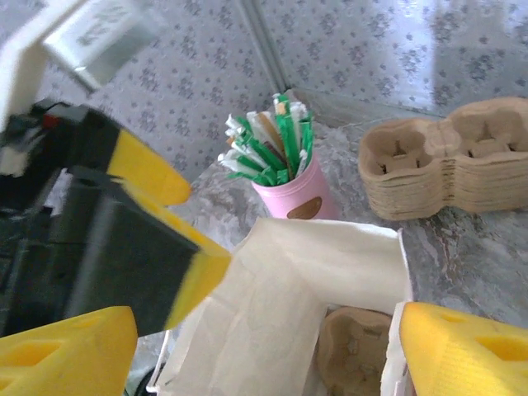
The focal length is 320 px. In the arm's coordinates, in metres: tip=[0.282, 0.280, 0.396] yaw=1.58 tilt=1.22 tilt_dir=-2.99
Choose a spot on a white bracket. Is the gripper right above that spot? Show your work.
White bracket: pixel (21, 62)
Spot straight below the gripper: below the image
Offset right in the image ≈ -0.069 m
Offset up in the image ≈ 0.082 m
Image right, in the arm's axes = (cos(yaw), sin(yaw)) = (cos(1.58), sin(1.58)) = (-0.009, 1.000)
Image up, in the arm's axes = (-sin(yaw), cos(yaw)) = (-1.000, -0.009)
Move = offset right × image right + offset up × image up = -0.069 × (-0.009, 1.000) + 0.082 × (-1.000, -0.009) = (-0.081, -0.070) m
New position = tip + move = (0.282, 0.280) + (-0.081, -0.070) = (0.201, 0.210) m
Length of the move = √((-0.081)² + (-0.070)²) = 0.107 m
Lined up (within 0.02 m)? 0.107 ≥ 0.02, so no
